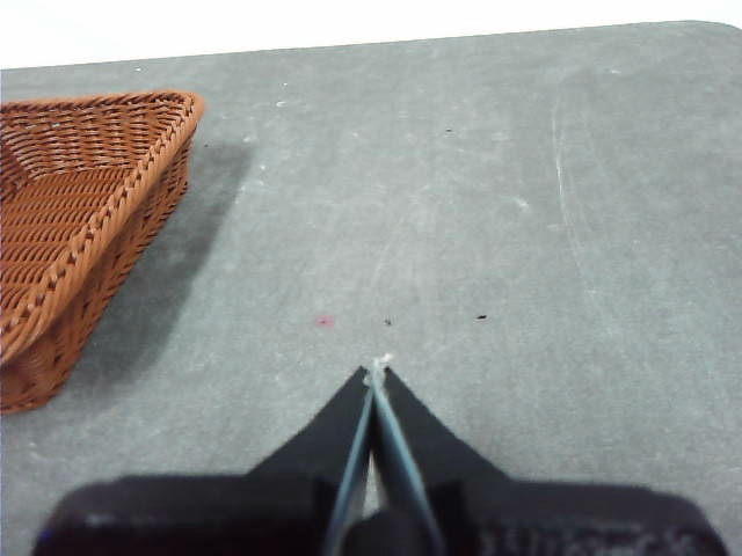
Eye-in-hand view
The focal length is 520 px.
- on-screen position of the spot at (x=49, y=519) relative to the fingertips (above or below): below
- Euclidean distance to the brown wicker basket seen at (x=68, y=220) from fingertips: 342 mm
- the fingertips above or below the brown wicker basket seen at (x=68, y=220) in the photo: below
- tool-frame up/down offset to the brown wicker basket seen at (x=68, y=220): 28 mm down
